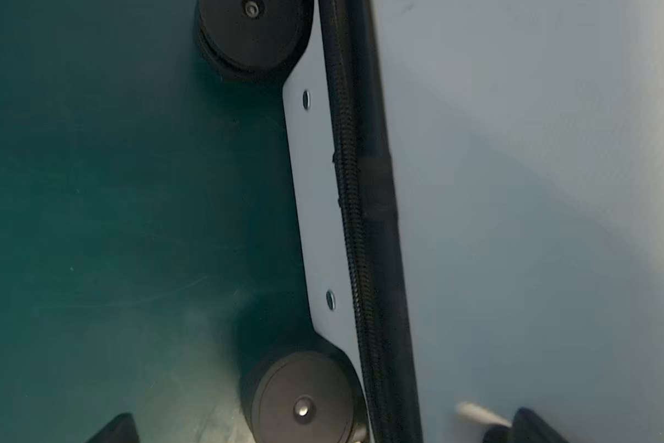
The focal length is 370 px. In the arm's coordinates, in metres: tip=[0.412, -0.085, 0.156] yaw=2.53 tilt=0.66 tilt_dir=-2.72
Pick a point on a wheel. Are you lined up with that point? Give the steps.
Wheel: pixel (303, 407)
Spot straight below the gripper: (233, 304)
Error right in the picture ≈ 0.031 m
Error up in the picture ≈ -0.046 m
Picture right, in the arm's axes = (cos(yaw), sin(yaw)) = (cos(2.53), sin(2.53)) = (-0.819, 0.574)
Picture up, in the arm's axes = (-sin(yaw), cos(yaw)) = (-0.574, -0.819)
Move = error right · picture right + error up · picture up = 0.031 · (-0.819, 0.574) + (-0.046) · (-0.574, -0.819) = (0.001, 0.055) m
Goal = tip + move = (0.412, -0.085) + (0.001, 0.055) = (0.413, -0.030) m
Length of the move = √(0.001² + 0.055²) = 0.055 m
Lined up (within 0.02 m)? 0.055 ≥ 0.02, so no
